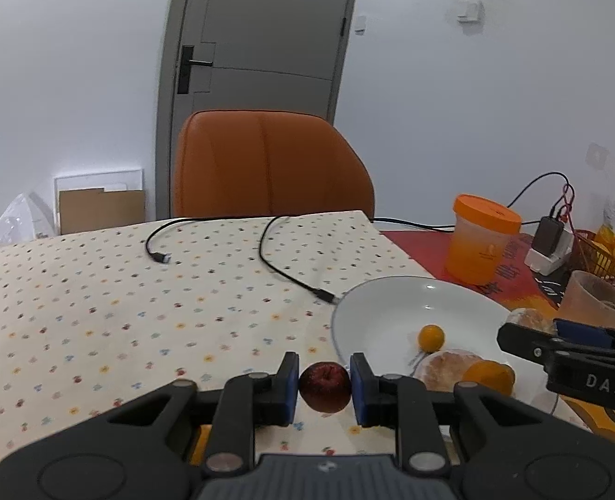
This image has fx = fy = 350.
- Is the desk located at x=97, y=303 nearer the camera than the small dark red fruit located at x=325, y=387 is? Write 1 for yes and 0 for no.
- 0
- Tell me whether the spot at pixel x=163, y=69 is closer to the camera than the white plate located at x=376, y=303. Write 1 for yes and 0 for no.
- 0
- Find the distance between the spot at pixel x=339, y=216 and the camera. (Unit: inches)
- 22.2 in
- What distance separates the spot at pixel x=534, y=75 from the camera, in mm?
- 673 mm
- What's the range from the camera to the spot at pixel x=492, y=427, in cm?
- 6.1 cm
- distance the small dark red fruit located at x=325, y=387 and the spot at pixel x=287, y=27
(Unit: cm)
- 169.0 cm
